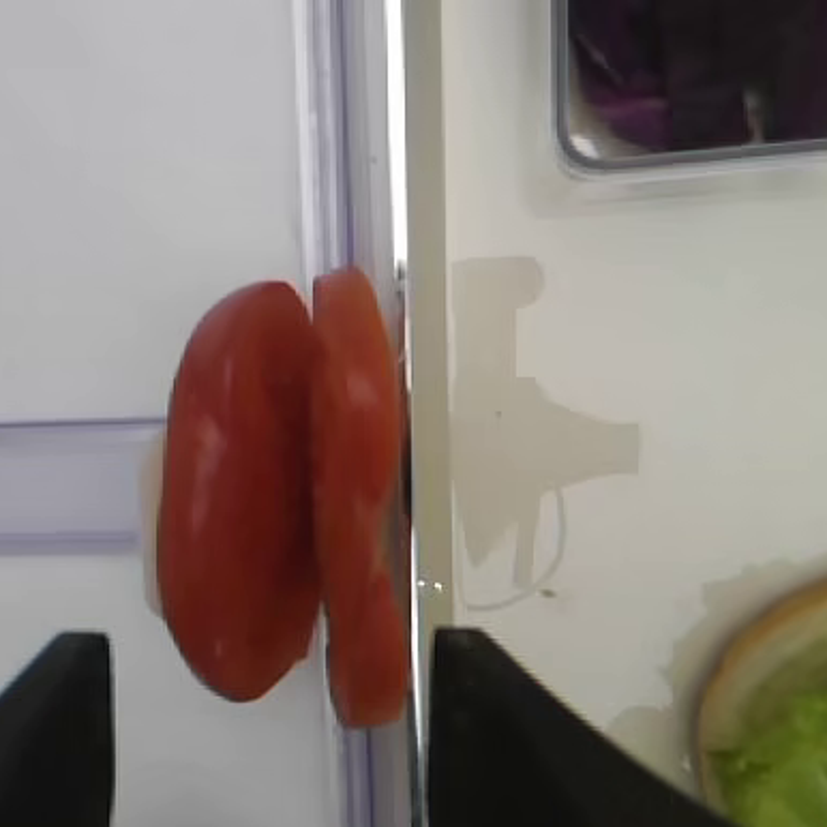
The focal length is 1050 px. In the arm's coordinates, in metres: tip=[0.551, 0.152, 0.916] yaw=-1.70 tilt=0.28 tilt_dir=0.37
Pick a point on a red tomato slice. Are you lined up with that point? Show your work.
Red tomato slice: at (234, 519)
Spot straight below the gripper: (321, 562)
Error right in the image ~ -0.016 m
Error up in the image ~ 0.008 m
Image right, in the arm's axes = (cos(yaw), sin(yaw)) = (cos(-1.70), sin(-1.70)) = (-0.129, -0.992)
Image up, in the arm's axes = (-sin(yaw), cos(yaw)) = (0.992, -0.129)
Move = error right * image right + error up * image up = -0.016 * (-0.129, -0.992) + 0.008 * (0.992, -0.129) = (0.010, 0.015) m
Goal = tip + move = (0.551, 0.152) + (0.010, 0.015) = (0.561, 0.167) m
Distance to move = sqrt(0.010**2 + 0.015**2) = 0.018 m
Lined up (within 0.02 m)? 0.018 < 0.02, so yes
